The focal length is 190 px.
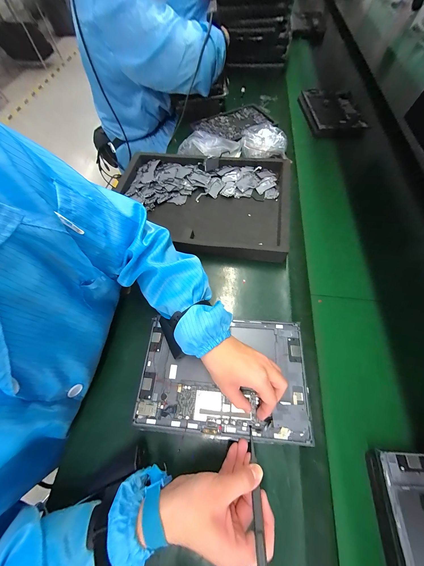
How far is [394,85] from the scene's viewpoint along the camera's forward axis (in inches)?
28.48

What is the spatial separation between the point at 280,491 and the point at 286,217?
461 millimetres

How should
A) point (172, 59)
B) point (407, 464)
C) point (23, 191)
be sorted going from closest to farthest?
point (23, 191)
point (407, 464)
point (172, 59)

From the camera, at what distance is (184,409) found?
28.7 cm

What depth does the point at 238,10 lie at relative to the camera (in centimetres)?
65.5

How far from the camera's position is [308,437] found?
262 mm

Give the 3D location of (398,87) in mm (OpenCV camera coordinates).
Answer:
(705, -737, 726)

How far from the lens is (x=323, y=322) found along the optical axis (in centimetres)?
36.5

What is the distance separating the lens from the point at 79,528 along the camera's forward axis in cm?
20.9

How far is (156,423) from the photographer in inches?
11.10

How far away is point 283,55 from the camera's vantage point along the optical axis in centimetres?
69.6

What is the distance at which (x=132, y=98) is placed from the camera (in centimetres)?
62.2

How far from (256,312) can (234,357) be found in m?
0.143

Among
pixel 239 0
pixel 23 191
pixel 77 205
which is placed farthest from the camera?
pixel 239 0

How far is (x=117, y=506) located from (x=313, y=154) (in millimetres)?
892

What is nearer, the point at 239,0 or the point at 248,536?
the point at 248,536

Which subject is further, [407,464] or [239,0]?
[239,0]

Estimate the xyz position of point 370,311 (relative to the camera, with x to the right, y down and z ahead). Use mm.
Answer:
(308, 56, 372)

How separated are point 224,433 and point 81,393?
0.226m

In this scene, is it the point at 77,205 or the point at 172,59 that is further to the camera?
the point at 172,59

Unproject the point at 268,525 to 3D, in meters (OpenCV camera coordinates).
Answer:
(0.061, 0.261, 0.207)

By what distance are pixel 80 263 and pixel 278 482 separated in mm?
396

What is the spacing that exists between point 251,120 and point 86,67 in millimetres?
524
